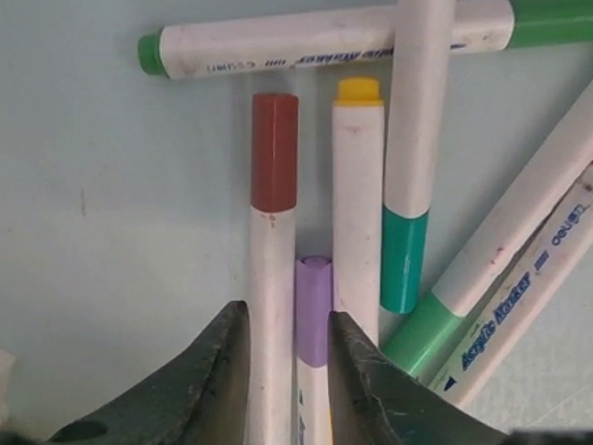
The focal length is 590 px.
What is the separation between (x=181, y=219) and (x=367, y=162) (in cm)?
5.7

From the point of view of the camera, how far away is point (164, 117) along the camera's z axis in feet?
0.536

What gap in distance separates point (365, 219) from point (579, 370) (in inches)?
3.33

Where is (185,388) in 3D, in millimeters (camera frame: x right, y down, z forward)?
(-17, 26, 91)

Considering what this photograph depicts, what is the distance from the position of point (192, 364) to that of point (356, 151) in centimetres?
7.3

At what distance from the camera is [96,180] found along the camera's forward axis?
0.170 m

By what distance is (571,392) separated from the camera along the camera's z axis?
0.589ft

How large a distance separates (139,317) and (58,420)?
0.050 metres

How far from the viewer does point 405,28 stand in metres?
0.138

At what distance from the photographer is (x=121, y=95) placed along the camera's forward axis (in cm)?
16.2

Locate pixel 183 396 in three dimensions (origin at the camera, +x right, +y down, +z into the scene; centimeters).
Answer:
(-1.7, 2.6, 8.8)

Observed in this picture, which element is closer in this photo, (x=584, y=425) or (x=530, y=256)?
(x=530, y=256)

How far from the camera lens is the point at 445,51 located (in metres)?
0.140

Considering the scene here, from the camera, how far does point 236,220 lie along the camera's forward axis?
0.170 meters

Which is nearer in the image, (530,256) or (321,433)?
(530,256)

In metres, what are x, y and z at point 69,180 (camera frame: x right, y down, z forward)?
(-0.066, -0.012, 0.170)

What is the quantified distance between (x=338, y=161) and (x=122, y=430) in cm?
9.8

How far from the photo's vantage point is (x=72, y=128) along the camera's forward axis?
0.166 meters

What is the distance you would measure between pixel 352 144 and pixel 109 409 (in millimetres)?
92

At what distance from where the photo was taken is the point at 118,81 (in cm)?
16.2

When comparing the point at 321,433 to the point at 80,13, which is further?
the point at 321,433
